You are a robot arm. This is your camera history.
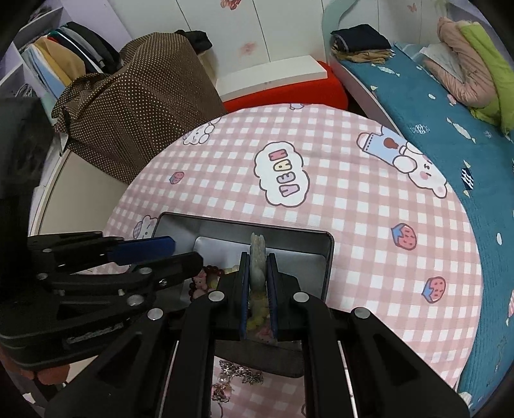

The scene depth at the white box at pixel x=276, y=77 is 885 mm.
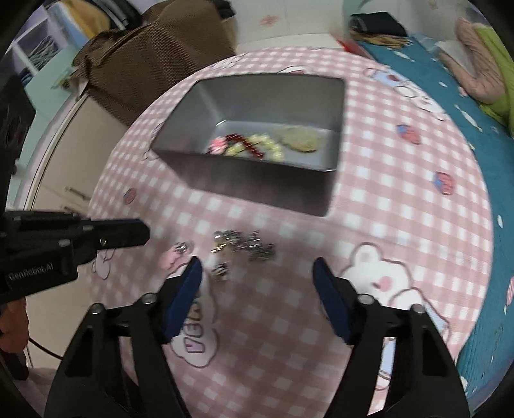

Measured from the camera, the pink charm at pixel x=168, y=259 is 174 mm away.
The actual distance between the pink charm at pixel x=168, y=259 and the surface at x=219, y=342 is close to 90 mm.
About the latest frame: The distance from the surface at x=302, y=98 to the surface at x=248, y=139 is 68 mm.
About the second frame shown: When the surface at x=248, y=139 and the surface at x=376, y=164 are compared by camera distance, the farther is the surface at x=248, y=139.
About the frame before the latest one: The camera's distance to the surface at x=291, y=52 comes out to 952 mm.
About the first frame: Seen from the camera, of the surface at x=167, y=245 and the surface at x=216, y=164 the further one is the surface at x=216, y=164.
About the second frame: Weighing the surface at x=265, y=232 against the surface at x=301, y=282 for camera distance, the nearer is the surface at x=301, y=282.
